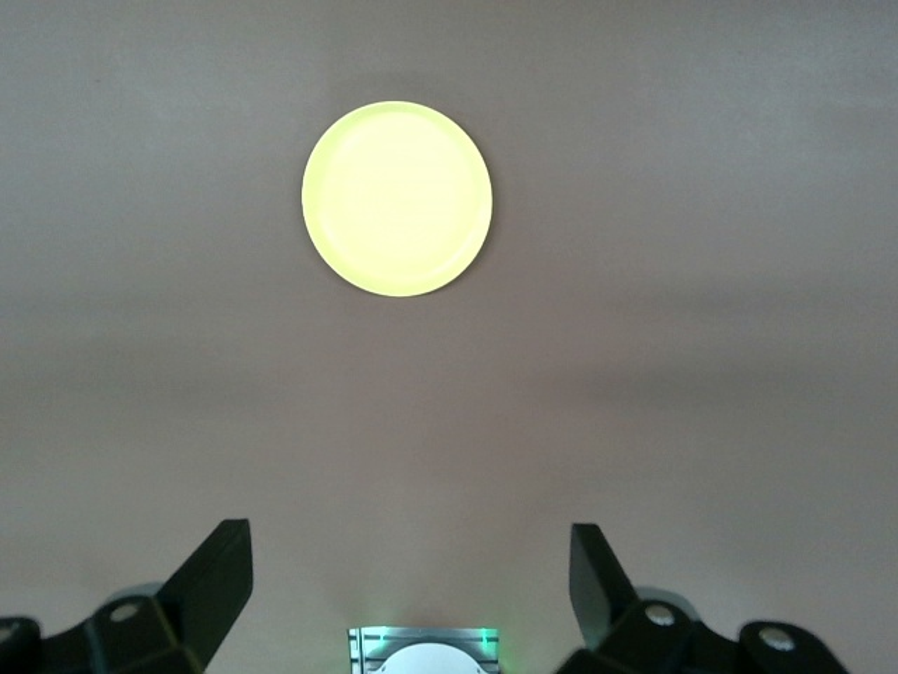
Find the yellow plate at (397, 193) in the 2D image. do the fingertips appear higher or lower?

Lower

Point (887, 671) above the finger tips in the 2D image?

No

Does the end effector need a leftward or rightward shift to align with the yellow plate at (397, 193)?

Left

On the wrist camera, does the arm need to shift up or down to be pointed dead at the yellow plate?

Up

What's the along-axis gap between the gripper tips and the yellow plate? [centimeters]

39.6 centimetres

